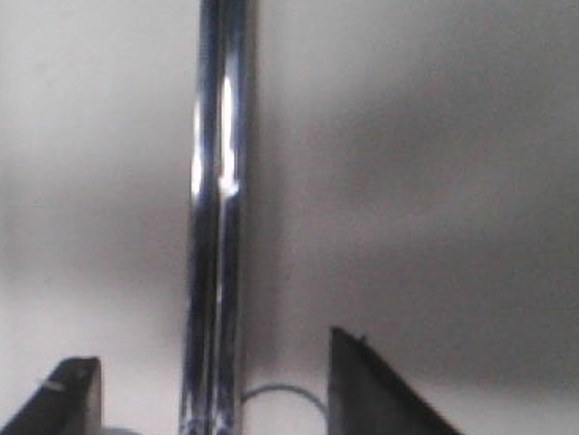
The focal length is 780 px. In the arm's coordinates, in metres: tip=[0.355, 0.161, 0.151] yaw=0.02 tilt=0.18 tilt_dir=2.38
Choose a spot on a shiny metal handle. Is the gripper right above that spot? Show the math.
Shiny metal handle: pixel (211, 405)
Going straight down, the gripper lands at: (244, 322)
Offset right in the image ≈ -0.006 m
Offset up in the image ≈ -0.018 m
Image right, in the arm's axes = (cos(yaw), sin(yaw)) = (cos(0.02), sin(0.02)) = (1.000, 0.020)
Image up, in the arm's axes = (-sin(yaw), cos(yaw)) = (-0.020, 1.000)
Move = offset right * image right + offset up * image up = -0.006 * (1.000, 0.020) + (-0.018) * (-0.020, 1.000) = (-0.006, -0.018) m
New position = tip + move = (0.355, 0.161) + (-0.006, -0.018) = (0.349, 0.143) m
Length of the move = sqrt((-0.006)^2 + (-0.018)^2) = 0.019 m
Lined up (within 0.02 m)? 0.019 < 0.02, so yes
